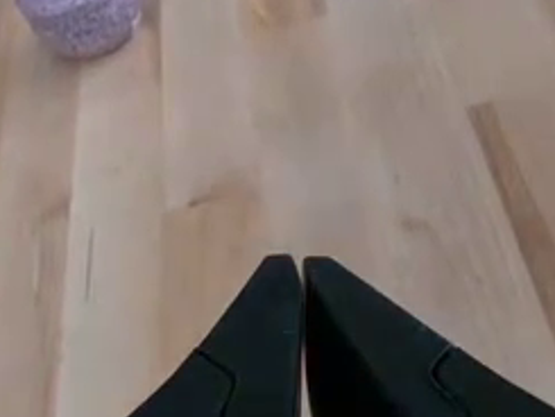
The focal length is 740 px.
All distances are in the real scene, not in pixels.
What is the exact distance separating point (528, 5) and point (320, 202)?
0.426 feet

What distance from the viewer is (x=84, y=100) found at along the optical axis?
369 mm

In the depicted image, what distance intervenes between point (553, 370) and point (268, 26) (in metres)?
0.211

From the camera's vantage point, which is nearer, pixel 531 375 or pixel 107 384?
pixel 531 375

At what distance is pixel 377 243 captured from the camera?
0.911ft

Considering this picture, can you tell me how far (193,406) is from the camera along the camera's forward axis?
6.4 centimetres

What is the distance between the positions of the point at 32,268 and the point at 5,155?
0.077 metres

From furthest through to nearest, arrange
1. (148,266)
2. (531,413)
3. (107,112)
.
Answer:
1. (107,112)
2. (148,266)
3. (531,413)

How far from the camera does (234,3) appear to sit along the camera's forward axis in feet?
1.243

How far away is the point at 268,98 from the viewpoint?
33.5 centimetres

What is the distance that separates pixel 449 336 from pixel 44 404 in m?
0.151

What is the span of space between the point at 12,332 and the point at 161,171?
93 millimetres

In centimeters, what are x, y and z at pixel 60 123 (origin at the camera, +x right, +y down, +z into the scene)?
(-11.0, -4.3, 36.6)

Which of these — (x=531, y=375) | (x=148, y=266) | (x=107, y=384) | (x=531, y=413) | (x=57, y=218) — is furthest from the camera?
(x=57, y=218)

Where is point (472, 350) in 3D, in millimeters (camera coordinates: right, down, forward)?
(63, 46, 246)

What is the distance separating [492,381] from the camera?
0.229ft

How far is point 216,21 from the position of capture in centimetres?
37.6

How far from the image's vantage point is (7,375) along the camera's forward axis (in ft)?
0.953

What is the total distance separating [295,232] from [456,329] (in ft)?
0.238

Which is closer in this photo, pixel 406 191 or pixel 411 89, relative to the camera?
pixel 406 191

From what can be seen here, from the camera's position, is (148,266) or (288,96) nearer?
(148,266)

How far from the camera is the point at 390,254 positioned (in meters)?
0.274

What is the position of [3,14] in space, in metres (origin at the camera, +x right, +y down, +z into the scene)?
(-0.167, -0.118, 0.436)
